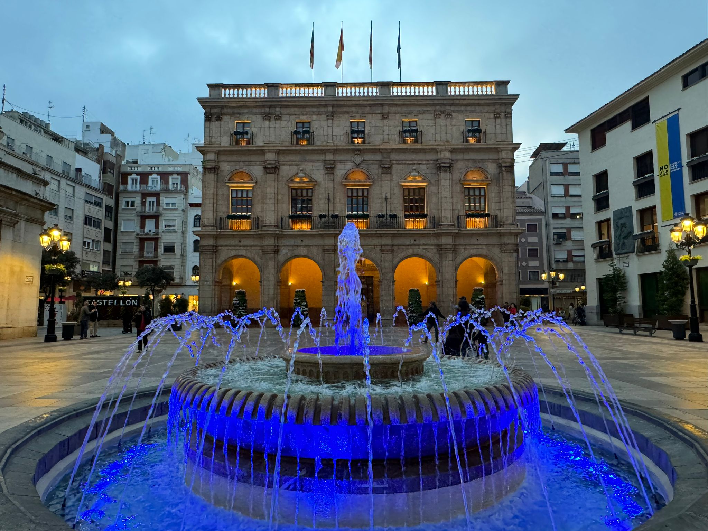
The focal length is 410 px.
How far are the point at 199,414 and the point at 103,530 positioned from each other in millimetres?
1020

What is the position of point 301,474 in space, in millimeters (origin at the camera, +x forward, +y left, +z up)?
(3207, 408, -1636)

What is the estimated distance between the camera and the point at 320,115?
26.9 m

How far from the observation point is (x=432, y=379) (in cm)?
454

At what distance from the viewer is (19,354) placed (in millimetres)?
11875

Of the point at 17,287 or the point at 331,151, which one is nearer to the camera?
the point at 17,287

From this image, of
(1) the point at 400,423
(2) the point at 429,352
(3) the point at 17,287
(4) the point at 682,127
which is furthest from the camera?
(4) the point at 682,127

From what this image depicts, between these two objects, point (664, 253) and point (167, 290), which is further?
point (167, 290)

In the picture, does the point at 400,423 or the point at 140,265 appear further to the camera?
the point at 140,265

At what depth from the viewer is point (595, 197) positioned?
1120 inches

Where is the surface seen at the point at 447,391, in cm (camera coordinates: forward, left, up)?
(344, -78, -106)

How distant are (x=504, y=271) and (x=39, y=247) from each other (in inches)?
950

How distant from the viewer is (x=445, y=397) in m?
3.28

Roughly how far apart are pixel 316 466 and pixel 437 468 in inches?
37.8

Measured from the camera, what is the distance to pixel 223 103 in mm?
26547

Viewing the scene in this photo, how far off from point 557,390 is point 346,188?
22.1 meters

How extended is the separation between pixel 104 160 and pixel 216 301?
3174cm

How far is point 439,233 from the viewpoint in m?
25.5

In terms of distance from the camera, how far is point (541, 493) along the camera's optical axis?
362cm

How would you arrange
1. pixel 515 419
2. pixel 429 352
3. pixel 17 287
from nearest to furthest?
1. pixel 515 419
2. pixel 429 352
3. pixel 17 287

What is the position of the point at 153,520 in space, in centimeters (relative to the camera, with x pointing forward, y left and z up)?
(317, 155, -197)

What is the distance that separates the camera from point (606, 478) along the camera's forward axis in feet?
12.8

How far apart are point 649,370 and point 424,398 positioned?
825 cm
